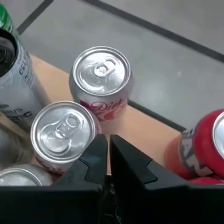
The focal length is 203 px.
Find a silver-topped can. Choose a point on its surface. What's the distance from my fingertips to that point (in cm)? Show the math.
Where the fingertips would meet: at (112, 144), depth ≈ 10.9 cm
Silver-topped can: at (64, 132), depth ≈ 16.9 cm
Ahead = object depth - fingertip depth = 16.9 - 10.9 = 6.0 cm
Right of the fingertips ≈ -3.4 cm
Down from the fingertips ≈ 0.0 cm
Total distance = √(ahead² + right² + down²) = √(6.0² + (-3.4)² + 0.0²) = 6.9 cm
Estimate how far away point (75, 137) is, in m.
0.17
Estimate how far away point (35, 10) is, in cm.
171.4
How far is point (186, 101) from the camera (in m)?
1.36
